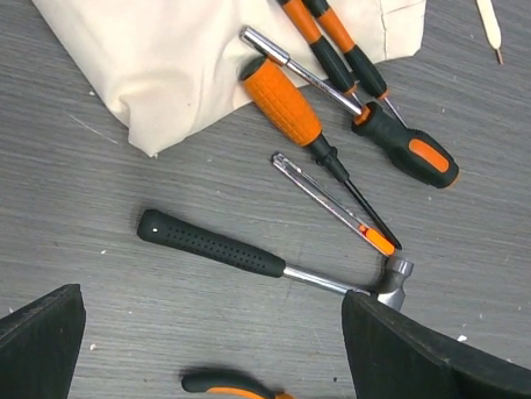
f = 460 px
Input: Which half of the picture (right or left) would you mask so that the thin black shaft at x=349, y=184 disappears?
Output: right
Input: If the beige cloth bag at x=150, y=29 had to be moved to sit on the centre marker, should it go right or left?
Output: right
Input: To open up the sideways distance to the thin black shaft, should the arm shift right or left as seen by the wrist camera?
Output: left
